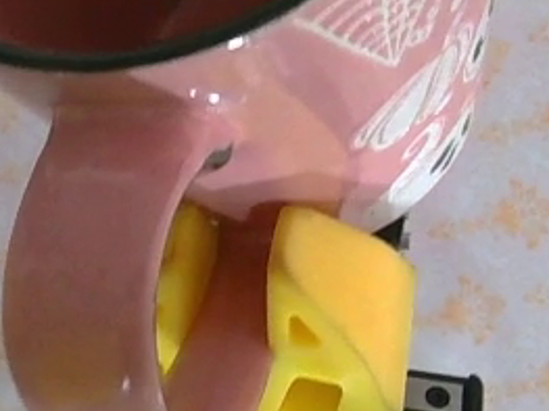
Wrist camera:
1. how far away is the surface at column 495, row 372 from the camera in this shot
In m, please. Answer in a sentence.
Along the camera's viewing axis, the surface at column 495, row 372 is 0.730 m out.
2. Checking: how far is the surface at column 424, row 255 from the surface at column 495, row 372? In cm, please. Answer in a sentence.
The distance separating the surface at column 424, row 255 and the surface at column 495, row 372 is roughly 11.4 cm.
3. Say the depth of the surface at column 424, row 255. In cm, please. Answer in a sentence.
The z-distance from the camera to the surface at column 424, row 255 is 73.1 cm.
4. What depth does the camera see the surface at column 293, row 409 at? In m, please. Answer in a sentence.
In camera coordinates, the surface at column 293, row 409 has a depth of 0.147 m.
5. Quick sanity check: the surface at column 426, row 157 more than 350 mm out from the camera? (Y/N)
N.
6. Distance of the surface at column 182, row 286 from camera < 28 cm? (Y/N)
Y.
